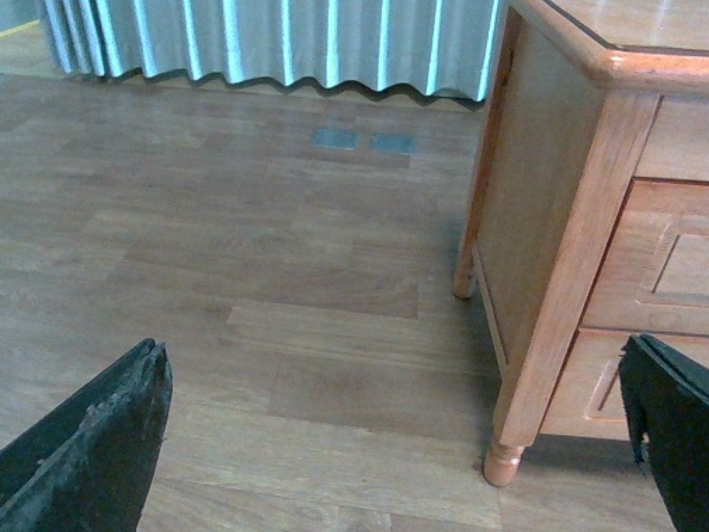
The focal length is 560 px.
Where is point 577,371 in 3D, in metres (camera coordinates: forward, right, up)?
(0.554, 0.217, -0.102)

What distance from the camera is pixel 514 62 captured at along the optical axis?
709 millimetres

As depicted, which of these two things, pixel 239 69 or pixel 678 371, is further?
pixel 239 69

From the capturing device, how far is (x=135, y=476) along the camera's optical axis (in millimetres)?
85

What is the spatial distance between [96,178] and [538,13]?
114.1 centimetres

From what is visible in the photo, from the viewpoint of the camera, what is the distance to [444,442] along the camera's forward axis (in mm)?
738

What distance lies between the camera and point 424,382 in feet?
2.715

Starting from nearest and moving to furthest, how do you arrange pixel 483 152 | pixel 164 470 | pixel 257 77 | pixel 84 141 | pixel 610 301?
1. pixel 610 301
2. pixel 164 470
3. pixel 483 152
4. pixel 84 141
5. pixel 257 77

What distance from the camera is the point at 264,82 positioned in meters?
1.972

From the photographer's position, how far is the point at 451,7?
5.692 feet

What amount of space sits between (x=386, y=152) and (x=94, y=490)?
150.4 cm

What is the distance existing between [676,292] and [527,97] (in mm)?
268

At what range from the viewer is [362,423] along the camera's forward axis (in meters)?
0.760

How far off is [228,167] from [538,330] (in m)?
1.053

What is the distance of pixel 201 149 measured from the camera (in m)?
1.491

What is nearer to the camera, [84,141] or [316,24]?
[84,141]

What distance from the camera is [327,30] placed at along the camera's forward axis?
1771 mm

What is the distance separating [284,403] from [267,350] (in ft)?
0.368

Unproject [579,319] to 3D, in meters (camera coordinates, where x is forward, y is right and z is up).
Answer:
(0.515, 0.204, -0.048)

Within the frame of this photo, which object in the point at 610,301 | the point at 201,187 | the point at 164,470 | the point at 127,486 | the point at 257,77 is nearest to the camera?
the point at 127,486

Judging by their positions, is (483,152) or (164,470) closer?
(164,470)

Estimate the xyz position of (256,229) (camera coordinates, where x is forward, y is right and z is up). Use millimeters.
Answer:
(1164, -206, 77)

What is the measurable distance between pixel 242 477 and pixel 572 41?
1.914ft
